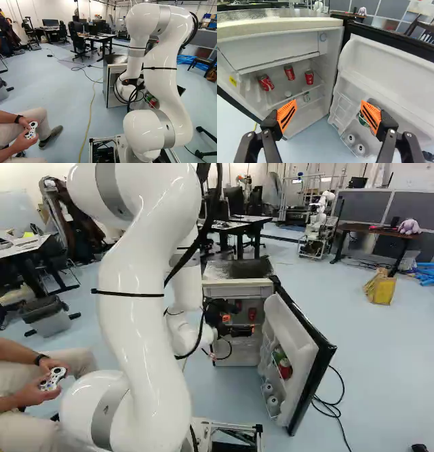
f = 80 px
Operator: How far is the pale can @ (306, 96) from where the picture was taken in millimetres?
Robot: ~643 mm
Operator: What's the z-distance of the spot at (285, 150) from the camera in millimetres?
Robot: ~631 mm
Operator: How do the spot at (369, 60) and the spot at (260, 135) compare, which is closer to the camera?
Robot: the spot at (260, 135)
